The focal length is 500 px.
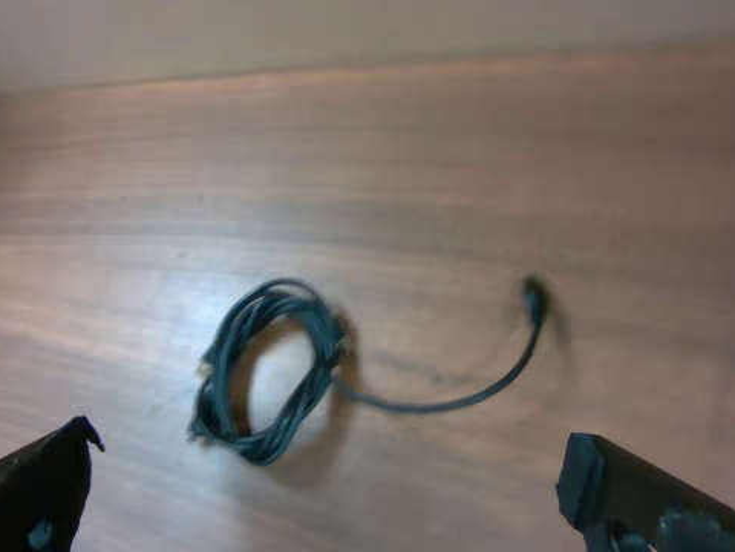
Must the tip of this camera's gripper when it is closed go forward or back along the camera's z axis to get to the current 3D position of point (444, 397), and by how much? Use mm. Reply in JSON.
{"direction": "forward", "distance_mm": 282}

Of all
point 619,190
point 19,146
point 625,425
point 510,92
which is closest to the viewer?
point 625,425

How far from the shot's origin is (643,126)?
43.2 centimetres

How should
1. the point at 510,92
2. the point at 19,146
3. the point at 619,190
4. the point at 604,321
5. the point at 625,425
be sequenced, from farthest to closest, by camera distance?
the point at 19,146
the point at 510,92
the point at 619,190
the point at 604,321
the point at 625,425

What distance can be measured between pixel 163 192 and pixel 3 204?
279 millimetres

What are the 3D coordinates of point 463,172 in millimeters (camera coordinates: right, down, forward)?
(87, -95, 462)

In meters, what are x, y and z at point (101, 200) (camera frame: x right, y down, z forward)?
(-0.332, -0.095, 0.595)

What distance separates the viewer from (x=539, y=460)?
341 millimetres

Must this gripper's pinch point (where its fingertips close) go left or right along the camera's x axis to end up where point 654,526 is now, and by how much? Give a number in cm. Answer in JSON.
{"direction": "right", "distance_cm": 4.8}

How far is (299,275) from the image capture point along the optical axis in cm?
46.2

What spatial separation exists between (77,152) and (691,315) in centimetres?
72.0

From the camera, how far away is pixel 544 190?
0.43 meters

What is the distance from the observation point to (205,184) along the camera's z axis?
1.812 ft

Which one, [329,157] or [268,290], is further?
[329,157]

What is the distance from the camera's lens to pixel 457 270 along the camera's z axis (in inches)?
16.54

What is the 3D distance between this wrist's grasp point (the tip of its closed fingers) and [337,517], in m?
0.30

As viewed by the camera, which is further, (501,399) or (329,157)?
(329,157)

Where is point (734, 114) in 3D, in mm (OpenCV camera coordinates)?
(292, -129, 414)

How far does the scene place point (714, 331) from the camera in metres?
0.35

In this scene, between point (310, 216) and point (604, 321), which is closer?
point (604, 321)

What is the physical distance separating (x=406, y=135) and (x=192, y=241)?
249 millimetres

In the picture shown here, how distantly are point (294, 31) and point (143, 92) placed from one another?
10.50 inches

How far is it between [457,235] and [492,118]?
0.13m

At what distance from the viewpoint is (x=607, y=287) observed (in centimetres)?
38.1

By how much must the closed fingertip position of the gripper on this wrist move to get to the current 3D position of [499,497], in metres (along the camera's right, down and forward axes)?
(0.095, 0.113, 0.243)

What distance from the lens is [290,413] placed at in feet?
1.21

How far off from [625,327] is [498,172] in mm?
169
